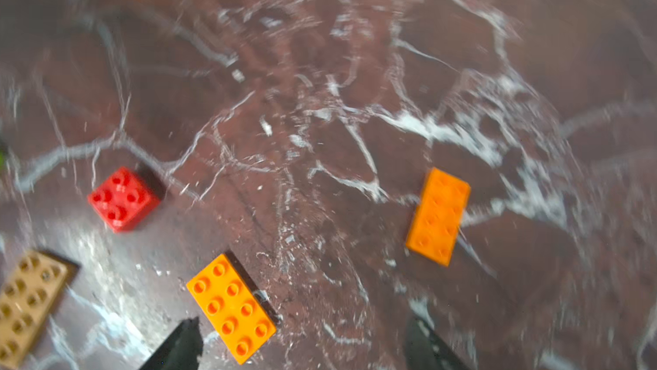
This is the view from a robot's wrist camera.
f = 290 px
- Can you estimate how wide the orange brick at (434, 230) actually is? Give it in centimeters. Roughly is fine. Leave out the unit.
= 3
